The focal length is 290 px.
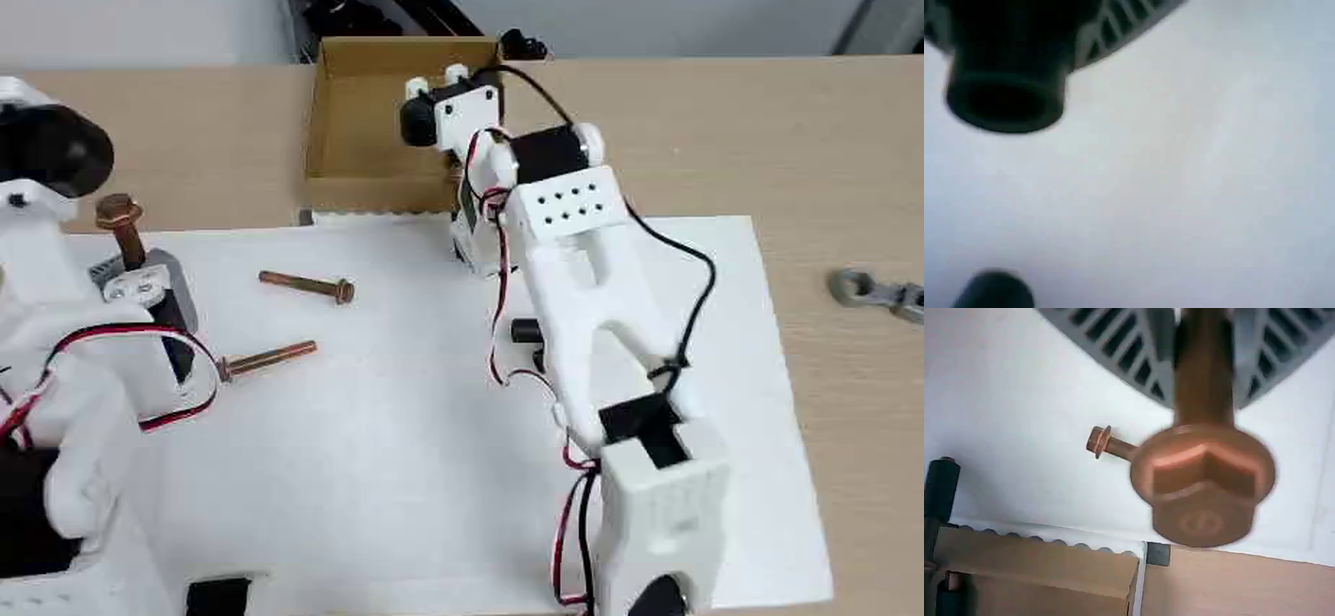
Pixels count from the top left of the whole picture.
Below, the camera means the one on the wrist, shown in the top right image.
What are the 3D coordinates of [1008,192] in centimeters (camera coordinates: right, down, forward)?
(-8.8, 3.2, 22.0)

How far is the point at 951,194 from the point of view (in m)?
0.22

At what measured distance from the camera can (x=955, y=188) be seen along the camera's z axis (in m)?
0.22

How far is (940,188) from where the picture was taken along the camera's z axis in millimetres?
218

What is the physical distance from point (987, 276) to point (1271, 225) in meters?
0.23

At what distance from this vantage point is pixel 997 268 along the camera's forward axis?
233 millimetres

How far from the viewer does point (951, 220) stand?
8.82 inches

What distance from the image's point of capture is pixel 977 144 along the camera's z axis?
0.21m

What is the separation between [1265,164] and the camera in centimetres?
21.7

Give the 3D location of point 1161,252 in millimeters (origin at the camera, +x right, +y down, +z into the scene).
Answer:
(28, 81, 230)

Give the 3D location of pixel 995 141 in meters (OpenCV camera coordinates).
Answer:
(-0.094, -0.006, 0.211)

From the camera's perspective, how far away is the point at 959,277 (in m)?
0.23

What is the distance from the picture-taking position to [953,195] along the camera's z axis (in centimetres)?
22.0
